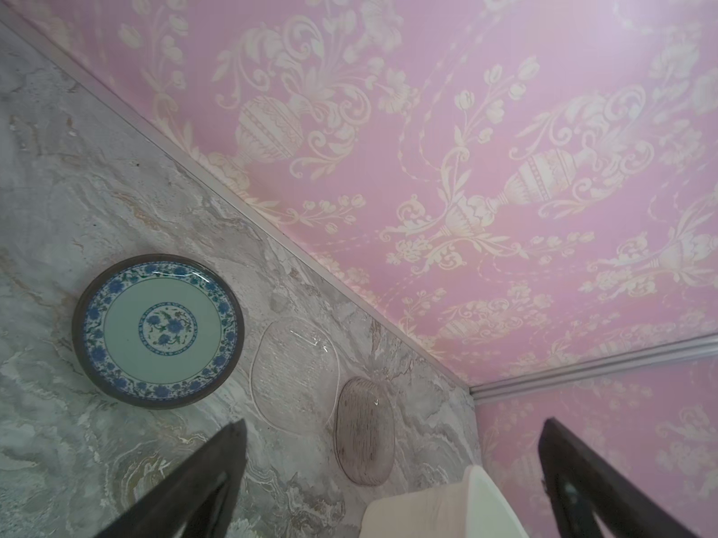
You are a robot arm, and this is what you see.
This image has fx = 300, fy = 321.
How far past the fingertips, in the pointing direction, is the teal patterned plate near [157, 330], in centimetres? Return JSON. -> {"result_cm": 18.6}
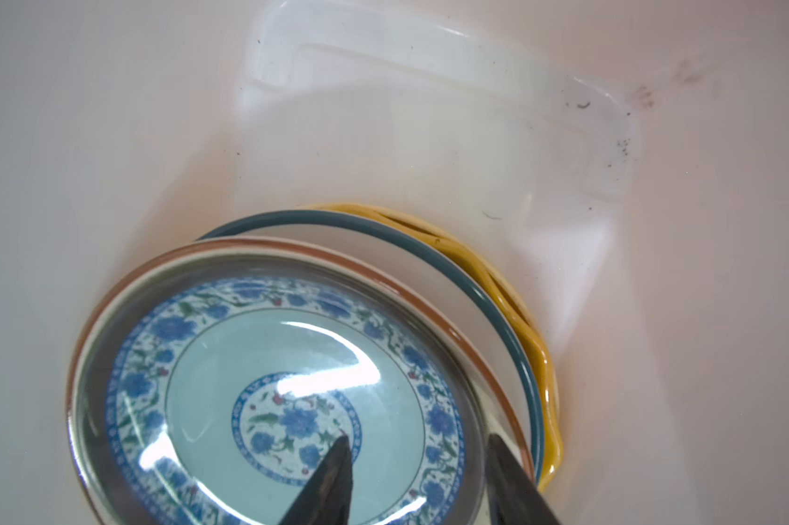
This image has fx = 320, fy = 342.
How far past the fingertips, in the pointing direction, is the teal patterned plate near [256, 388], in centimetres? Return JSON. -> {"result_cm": 3.1}
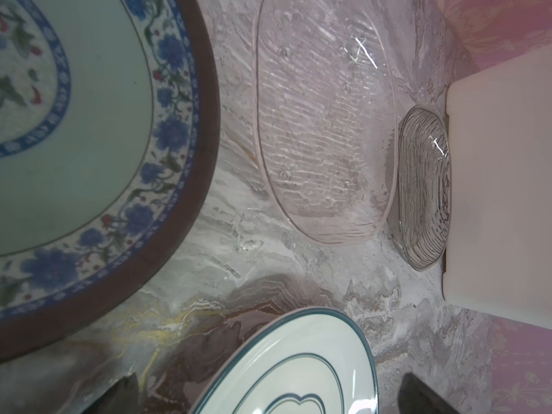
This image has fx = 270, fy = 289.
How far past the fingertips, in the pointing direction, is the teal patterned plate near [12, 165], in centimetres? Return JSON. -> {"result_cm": 1.9}
